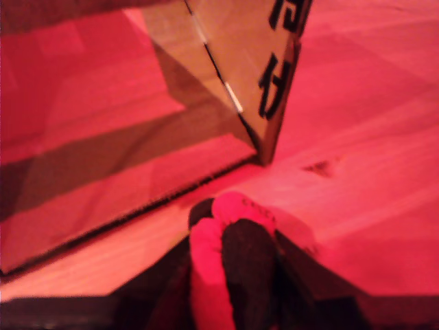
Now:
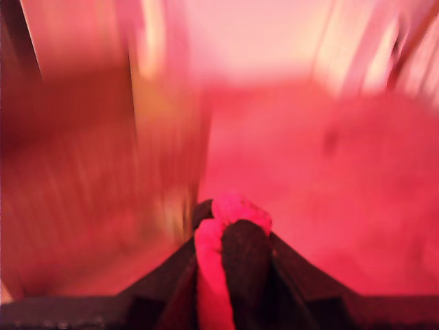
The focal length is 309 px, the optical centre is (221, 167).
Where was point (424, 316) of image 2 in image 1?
on the gripper
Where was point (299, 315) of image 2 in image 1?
on the gripper
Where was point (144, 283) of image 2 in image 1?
on the gripper
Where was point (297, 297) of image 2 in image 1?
on the gripper
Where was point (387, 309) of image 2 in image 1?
on the gripper
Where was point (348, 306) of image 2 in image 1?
on the gripper
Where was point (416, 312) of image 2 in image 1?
on the gripper
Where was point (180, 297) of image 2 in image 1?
on the gripper
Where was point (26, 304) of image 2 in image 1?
on the gripper
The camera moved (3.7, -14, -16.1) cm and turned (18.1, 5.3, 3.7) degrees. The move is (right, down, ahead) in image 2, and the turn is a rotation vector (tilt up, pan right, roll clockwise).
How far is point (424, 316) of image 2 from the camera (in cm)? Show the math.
Match in image 1: it moves with the camera, so can't triangulate
Estimated depth ~ 5.4 cm
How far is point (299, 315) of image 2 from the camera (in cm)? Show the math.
Match in image 1: it moves with the camera, so can't triangulate
Estimated depth ~ 7.7 cm
